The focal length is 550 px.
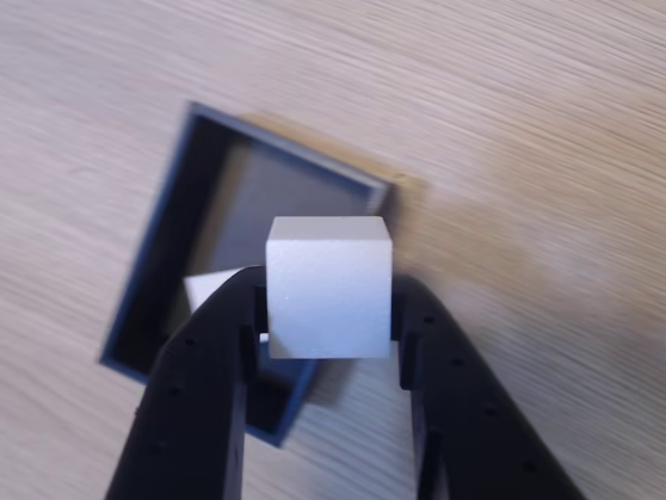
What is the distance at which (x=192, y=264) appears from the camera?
0.18m

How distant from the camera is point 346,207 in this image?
0.558 feet

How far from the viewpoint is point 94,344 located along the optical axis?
188 mm

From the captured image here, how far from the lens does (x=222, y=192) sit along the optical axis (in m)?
0.18

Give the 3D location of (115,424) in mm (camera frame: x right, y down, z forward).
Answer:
(-83, 68, 188)

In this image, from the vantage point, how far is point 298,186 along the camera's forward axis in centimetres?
17.3

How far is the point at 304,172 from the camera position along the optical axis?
0.566 ft

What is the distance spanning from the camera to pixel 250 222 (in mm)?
175

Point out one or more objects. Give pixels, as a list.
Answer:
- box [155, 271]

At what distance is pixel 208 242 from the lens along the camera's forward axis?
0.18m
